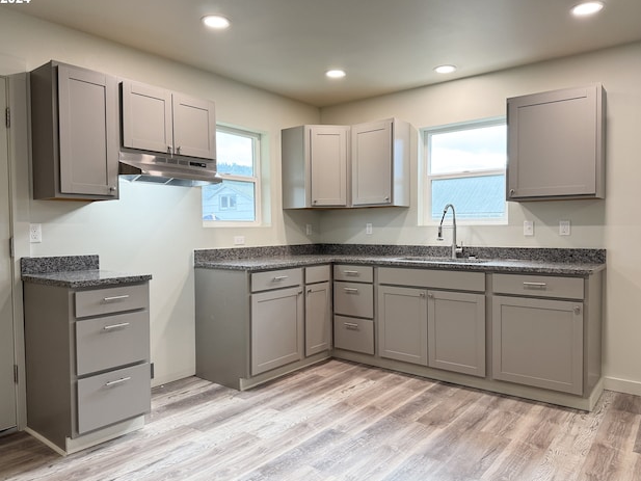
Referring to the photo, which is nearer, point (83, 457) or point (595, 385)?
point (83, 457)

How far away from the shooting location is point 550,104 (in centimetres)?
326

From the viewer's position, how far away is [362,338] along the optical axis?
396cm

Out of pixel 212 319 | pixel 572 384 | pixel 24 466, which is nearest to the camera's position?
pixel 24 466

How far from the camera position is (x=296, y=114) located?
4.65 metres

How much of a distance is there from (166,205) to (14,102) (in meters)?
1.14

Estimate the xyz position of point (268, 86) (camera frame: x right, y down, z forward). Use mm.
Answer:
(-466, -1378, 4151)

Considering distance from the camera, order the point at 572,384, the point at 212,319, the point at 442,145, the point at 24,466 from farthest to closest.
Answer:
the point at 442,145, the point at 212,319, the point at 572,384, the point at 24,466

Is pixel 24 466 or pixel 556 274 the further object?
pixel 556 274

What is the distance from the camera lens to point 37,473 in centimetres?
221

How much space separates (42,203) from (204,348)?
1.57 meters

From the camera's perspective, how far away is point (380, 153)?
13.6ft

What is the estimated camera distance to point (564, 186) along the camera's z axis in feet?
10.6

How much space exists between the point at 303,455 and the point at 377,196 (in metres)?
2.41

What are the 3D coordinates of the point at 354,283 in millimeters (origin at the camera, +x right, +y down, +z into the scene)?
(294, 366, 3989)

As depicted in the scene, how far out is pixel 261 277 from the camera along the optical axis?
11.2 ft

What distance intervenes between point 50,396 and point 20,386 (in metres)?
0.34

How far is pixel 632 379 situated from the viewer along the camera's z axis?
3.28m

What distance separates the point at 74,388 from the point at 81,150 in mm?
1307

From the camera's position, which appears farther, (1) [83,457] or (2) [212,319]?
(2) [212,319]

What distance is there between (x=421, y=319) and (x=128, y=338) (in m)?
2.11

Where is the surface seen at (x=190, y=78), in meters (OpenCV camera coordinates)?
(-1.02, -1.27, 3.61)

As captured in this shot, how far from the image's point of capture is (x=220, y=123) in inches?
152
